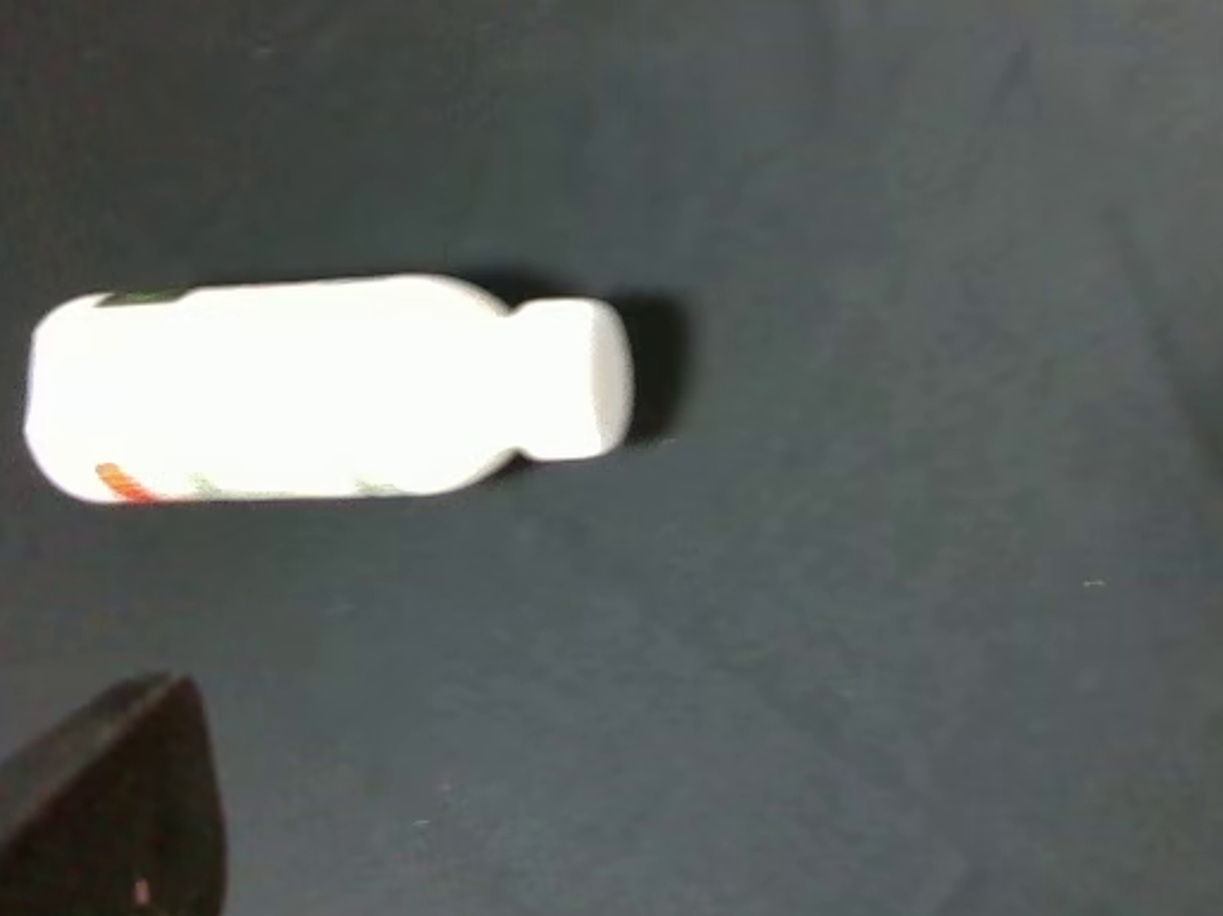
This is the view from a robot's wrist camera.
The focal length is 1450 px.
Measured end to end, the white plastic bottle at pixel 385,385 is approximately 0.157m.
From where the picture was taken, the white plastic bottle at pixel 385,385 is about 0.367m away.
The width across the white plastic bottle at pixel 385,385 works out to 0.056m.
